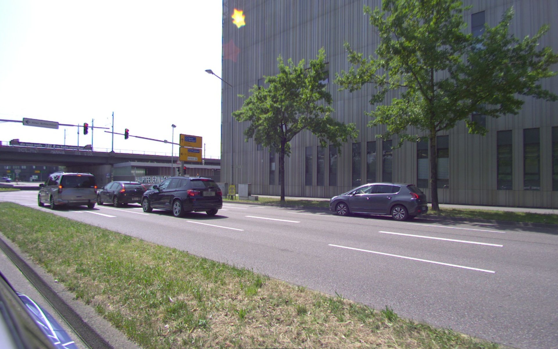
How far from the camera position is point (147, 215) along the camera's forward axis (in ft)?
41.7

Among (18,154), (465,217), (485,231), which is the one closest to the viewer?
(485,231)

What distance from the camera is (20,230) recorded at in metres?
7.16

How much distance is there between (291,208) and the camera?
18.3 meters

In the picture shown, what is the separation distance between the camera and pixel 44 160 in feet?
178

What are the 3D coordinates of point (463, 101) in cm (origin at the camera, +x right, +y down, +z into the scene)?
(955, -352, 1469)

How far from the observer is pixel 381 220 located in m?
12.1

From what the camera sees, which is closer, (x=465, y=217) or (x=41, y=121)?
(x=465, y=217)

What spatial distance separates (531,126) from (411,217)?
12164mm

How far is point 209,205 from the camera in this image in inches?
465

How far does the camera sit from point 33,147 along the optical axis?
5143cm

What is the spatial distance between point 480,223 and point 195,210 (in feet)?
36.6

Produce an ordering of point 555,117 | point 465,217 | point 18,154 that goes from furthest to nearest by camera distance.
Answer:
point 18,154 → point 555,117 → point 465,217

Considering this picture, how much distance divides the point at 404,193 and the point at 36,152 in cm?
6245

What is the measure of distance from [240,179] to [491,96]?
24981 millimetres

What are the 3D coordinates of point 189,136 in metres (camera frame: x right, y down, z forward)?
(-8.56, -3.65, 29.31)

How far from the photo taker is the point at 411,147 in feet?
71.3

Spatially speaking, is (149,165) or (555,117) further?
(149,165)

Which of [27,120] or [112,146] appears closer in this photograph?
[27,120]

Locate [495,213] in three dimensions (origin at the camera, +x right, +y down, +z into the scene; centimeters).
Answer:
(1122, 195, 1470)

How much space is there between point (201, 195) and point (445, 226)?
29.9 feet

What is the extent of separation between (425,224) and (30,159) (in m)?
65.6

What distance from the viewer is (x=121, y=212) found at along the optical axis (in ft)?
45.1
